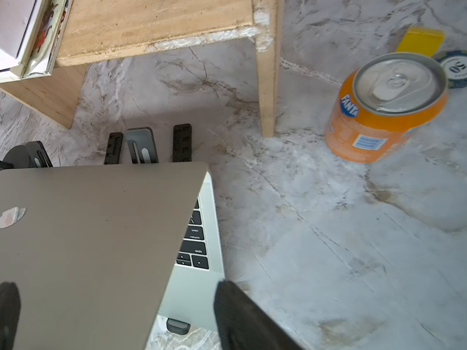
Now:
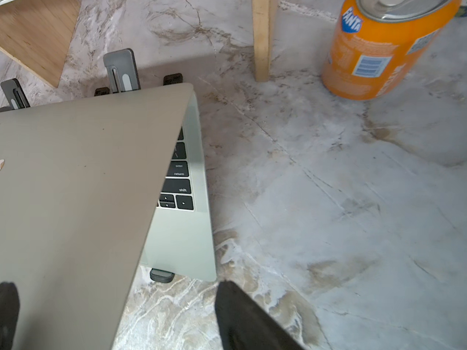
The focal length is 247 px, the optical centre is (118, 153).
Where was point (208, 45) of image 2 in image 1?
[215, 97]
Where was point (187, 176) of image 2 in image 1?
[203, 239]
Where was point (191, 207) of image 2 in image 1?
[206, 266]
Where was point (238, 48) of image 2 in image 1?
[244, 103]
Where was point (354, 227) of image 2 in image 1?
[362, 286]
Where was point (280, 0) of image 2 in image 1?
[282, 60]
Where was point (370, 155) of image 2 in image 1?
[373, 216]
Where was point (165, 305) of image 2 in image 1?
out of view
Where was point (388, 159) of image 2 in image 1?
[390, 221]
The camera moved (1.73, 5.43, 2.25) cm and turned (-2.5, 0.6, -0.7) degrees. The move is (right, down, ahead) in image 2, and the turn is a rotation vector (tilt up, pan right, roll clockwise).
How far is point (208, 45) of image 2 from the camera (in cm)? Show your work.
Match in image 1: (215, 97)
Lens distortion: small, but non-square pixels can throw off triangulation
Estimated depth ≈ 37.4 cm
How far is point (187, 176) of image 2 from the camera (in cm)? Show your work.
Match in image 1: (203, 239)
Lens distortion: small, but non-square pixels can throw off triangulation
Estimated depth ≈ 24.5 cm
